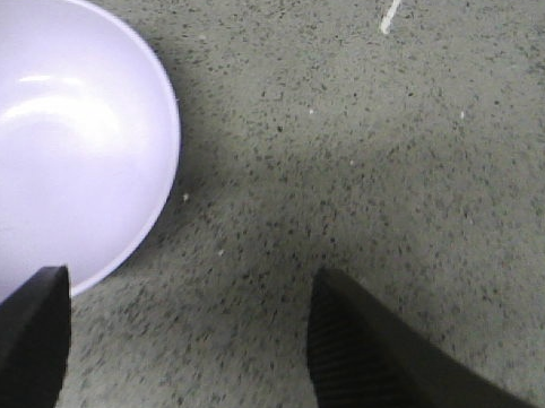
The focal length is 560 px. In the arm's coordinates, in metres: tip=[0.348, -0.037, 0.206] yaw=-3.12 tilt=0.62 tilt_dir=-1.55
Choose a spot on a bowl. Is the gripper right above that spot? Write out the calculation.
Bowl: at (7, 136)
Where the gripper would land: (187, 309)
Error right in the image ≈ -0.087 m
Error up in the image ≈ 0.081 m
Image right, in the arm's axes = (cos(yaw), sin(yaw)) = (cos(-3.12), sin(-3.12)) = (-1.000, -0.022)
Image up, in the arm's axes = (-sin(yaw), cos(yaw)) = (0.022, -1.000)
Move = error right × image right + error up × image up = -0.087 × (-1.000, -0.022) + 0.081 × (0.022, -1.000) = (0.089, -0.079) m
New position = tip + move = (0.348, -0.037) + (0.089, -0.079) = (0.437, -0.116) m
Length of the move = √(0.089² + (-0.079)²) = 0.119 m
Lined up (within 0.02 m)? 0.119 ≥ 0.02, so no
